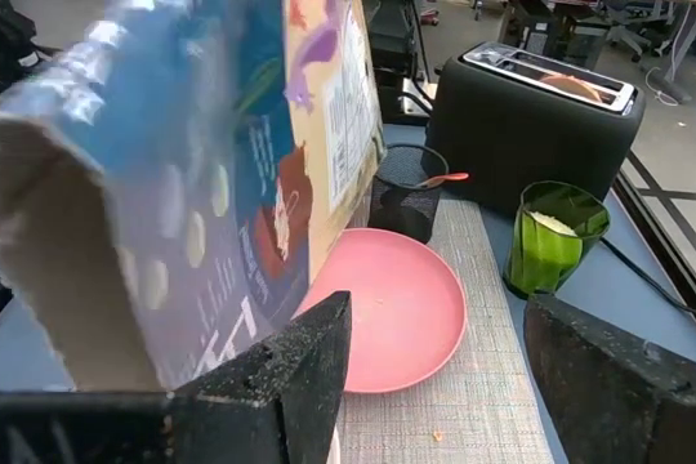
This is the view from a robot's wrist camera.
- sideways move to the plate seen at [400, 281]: 0.004 meters left.
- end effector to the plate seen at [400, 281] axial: 0.320 meters.
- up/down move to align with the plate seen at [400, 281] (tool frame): 0.159 meters down.
